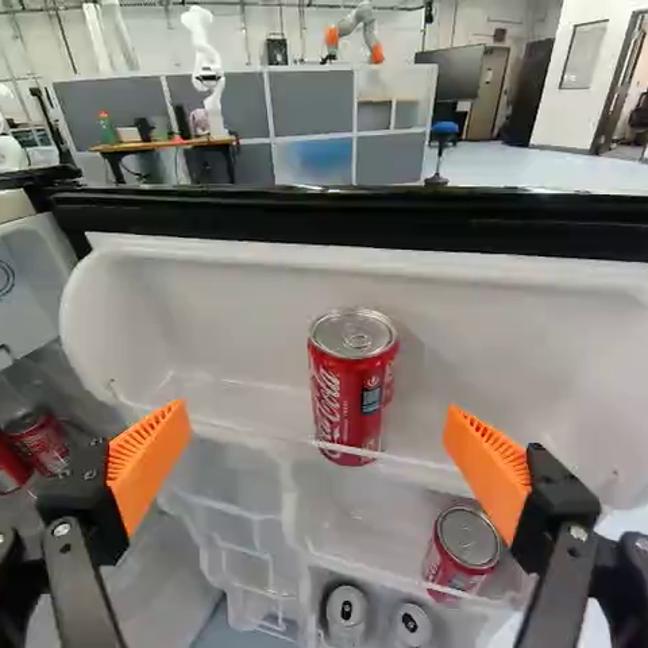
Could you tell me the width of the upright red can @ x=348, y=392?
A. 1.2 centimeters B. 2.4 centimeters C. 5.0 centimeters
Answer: C. 5.0 centimeters
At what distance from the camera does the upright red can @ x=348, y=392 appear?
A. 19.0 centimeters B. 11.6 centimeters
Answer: A. 19.0 centimeters
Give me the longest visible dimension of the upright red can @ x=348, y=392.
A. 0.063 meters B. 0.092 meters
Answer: B. 0.092 meters
